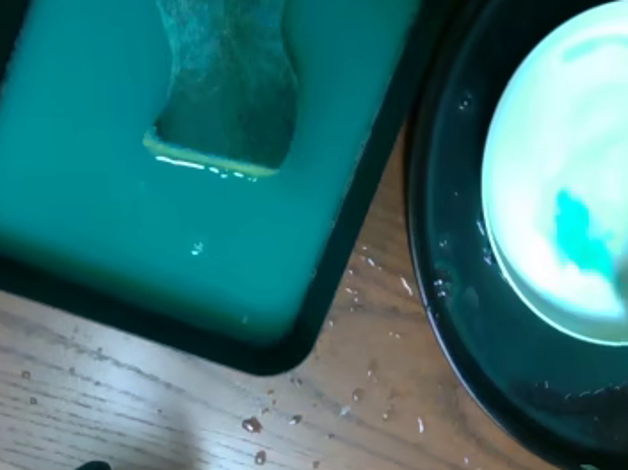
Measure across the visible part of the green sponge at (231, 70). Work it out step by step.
True span ≈ 5.7 cm
Opposite edges: (171, 67), (294, 74)
Span in the image = √((294 − 171)² + (74 − 67)²) = 123 px
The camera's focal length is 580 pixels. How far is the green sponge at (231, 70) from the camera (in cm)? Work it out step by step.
Distance = focal length × true span / span in the image = 580 × 5.7 / 123 = 26.9 cm
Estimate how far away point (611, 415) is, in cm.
35.8
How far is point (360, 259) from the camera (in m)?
0.320
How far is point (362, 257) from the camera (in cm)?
32.0
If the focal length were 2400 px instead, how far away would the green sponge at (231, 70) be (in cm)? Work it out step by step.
Distance = focal length × true span / span in the image = 2400 × 5.7 / 123 = 111.2 cm
